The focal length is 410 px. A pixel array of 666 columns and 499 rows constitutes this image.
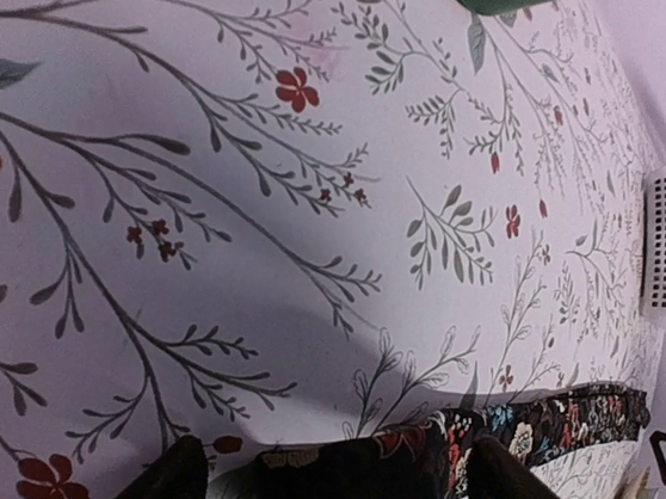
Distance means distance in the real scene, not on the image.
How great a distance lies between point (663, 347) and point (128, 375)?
88.4cm

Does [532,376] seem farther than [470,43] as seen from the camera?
Yes

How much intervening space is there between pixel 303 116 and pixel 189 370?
0.254 ft

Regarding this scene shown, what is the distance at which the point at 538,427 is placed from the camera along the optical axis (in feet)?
0.62

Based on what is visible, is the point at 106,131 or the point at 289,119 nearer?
the point at 106,131

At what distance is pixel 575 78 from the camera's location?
0.859 feet

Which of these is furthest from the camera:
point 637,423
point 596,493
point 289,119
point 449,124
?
point 637,423

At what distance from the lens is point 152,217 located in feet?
0.29

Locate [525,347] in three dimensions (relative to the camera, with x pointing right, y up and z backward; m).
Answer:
(0.104, -0.053, -0.199)

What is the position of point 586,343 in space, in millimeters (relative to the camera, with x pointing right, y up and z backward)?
(195, -72, -266)

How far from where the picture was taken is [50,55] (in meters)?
0.07

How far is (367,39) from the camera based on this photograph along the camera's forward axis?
13.0 cm

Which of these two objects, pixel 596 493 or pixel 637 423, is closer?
pixel 596 493

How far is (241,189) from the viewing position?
0.341 ft

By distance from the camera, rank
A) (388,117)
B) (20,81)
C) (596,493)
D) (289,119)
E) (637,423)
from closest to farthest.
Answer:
(20,81), (289,119), (388,117), (596,493), (637,423)

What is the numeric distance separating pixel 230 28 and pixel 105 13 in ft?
0.12

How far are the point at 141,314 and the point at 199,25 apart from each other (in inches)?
3.01

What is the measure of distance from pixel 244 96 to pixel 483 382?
157 mm

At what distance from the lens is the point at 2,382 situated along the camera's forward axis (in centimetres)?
6.7

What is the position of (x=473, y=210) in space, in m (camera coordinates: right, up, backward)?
(0.059, 0.017, -0.165)

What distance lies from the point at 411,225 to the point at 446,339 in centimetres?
5.0

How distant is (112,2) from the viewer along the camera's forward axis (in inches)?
3.15

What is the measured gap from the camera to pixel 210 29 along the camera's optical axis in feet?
0.32
